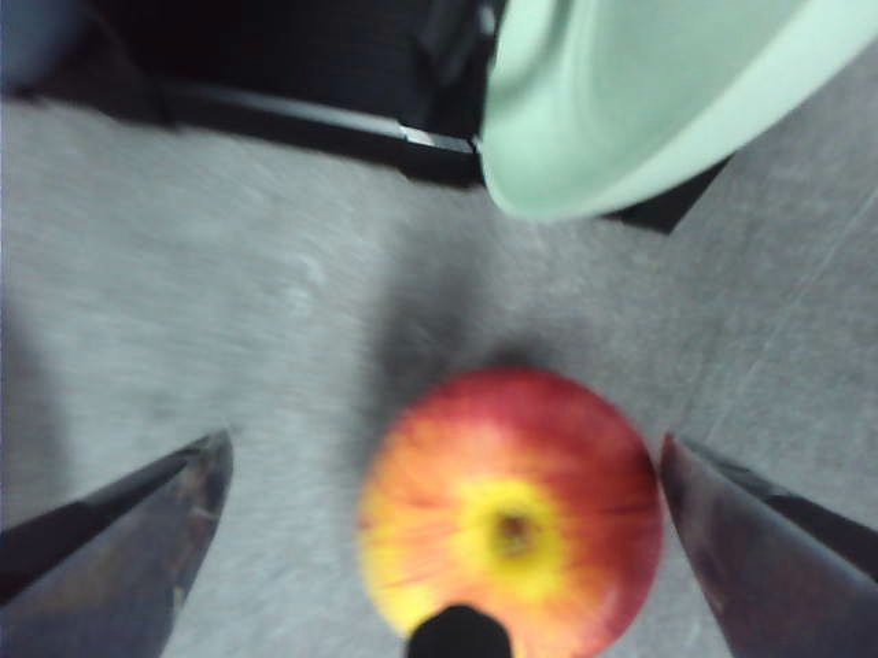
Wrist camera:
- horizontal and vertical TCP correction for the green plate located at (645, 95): Right by 4.3 cm; up by 7.1 cm
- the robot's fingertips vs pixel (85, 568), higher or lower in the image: Higher
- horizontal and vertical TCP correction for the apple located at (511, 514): Right by 1.3 cm; down by 1.1 cm
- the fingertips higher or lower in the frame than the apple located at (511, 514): Higher
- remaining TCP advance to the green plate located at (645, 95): 3.0 cm
